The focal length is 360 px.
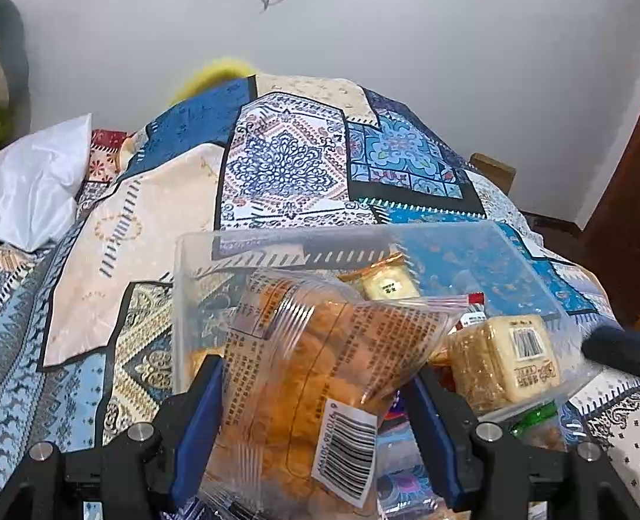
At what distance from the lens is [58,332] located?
247 millimetres

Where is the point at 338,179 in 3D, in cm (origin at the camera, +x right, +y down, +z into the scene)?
(2.5, -10.9, 48.2)

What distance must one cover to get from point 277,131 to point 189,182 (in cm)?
15.2

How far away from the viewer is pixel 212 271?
22.4 cm

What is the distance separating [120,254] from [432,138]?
0.584 meters

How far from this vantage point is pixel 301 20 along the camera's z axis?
3.590 feet

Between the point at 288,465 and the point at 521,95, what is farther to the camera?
the point at 521,95

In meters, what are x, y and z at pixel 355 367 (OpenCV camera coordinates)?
(0.010, 0.030, 0.096)

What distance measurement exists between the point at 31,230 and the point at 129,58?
0.899 meters

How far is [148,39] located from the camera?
1038mm

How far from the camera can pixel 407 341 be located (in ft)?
0.318

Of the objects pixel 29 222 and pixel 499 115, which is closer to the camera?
pixel 29 222

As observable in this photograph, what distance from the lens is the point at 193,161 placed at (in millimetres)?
409

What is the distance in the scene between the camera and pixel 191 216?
36.5 centimetres

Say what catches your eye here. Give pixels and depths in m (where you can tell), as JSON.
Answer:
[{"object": "clear plastic box", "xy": [293, 237]}, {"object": "patchwork quilt", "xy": [293, 155], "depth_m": 0.473}, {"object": "white pillow", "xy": [23, 184], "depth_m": 0.559}, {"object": "pale cracker packet", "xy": [504, 360], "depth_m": 0.176}]

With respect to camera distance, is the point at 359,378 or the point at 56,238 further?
the point at 56,238

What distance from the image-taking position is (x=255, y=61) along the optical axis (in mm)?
1178

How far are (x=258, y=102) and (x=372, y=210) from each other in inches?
10.10
